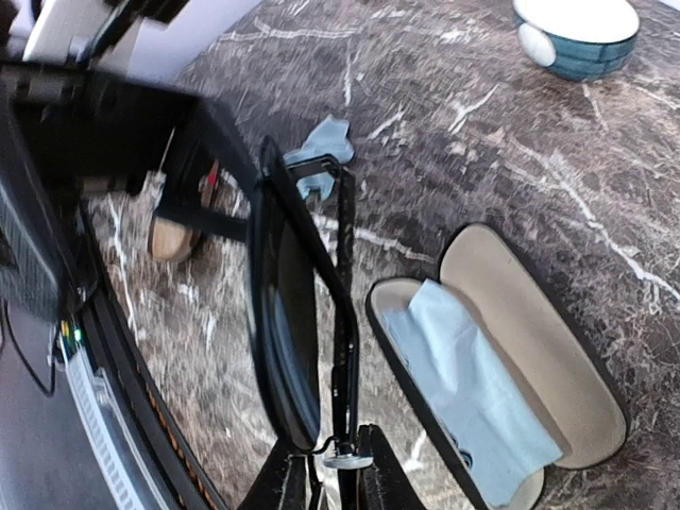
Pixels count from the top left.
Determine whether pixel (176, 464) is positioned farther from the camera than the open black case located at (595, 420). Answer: Yep.
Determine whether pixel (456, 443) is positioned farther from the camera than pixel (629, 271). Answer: Nope.
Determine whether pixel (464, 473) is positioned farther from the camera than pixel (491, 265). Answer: Nope.
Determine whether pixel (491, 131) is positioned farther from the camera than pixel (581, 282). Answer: Yep.
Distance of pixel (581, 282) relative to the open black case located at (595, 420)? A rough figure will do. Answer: 94 mm.
